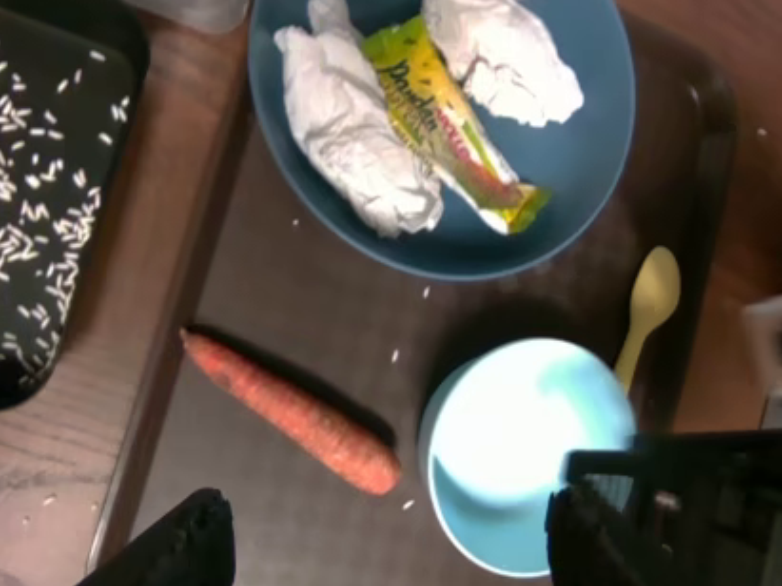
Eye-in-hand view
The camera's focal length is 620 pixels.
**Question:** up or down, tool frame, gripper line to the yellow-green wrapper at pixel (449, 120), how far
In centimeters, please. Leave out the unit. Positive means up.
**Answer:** 1.3

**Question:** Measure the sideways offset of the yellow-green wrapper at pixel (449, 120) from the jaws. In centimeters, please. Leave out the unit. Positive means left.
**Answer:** -3.5

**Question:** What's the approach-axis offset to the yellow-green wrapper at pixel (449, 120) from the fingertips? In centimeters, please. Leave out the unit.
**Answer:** 27.2

